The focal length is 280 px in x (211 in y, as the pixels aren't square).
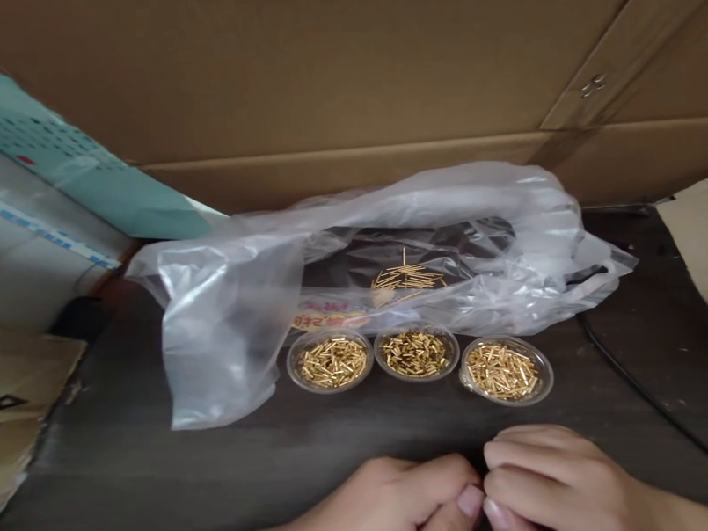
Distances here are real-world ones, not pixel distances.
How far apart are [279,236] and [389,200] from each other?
0.049 metres

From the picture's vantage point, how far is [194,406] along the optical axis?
12.8 centimetres

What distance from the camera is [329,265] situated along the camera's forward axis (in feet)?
1.131

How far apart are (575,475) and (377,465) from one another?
4.27 inches

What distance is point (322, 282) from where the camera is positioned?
1.143ft

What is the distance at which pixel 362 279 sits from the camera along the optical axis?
12.88 inches

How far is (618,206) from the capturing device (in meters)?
0.394

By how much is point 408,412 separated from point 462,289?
158 mm

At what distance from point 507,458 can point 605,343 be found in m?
0.203

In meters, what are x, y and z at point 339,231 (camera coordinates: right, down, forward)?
(-0.014, -0.050, 0.322)

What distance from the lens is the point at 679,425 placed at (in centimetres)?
19.9

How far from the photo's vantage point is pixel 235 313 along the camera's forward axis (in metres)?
0.122

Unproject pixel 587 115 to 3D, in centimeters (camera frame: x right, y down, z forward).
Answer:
(17.8, -15.1, 21.5)

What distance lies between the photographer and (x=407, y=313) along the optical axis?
0.266m

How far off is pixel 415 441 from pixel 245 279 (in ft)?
0.708

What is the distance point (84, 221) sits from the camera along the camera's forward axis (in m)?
0.381

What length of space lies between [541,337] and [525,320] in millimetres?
52

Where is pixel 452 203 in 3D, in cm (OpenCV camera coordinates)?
(4.2, -3.5, 12.0)
